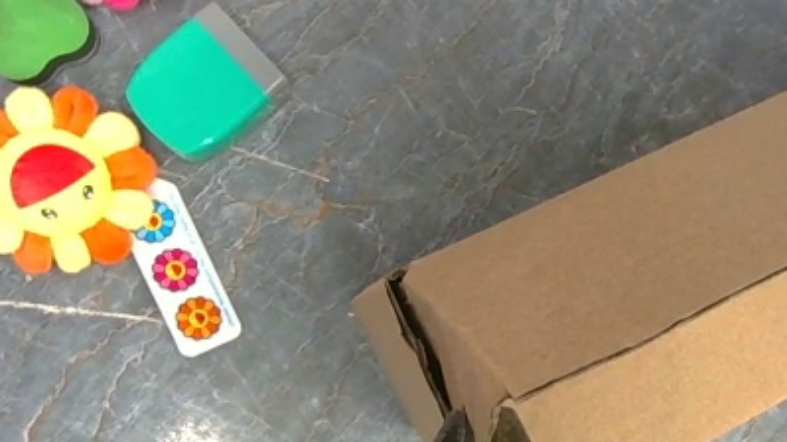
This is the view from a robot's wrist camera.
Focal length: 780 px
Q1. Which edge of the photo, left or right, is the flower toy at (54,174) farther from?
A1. right

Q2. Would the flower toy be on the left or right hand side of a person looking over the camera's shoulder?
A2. left

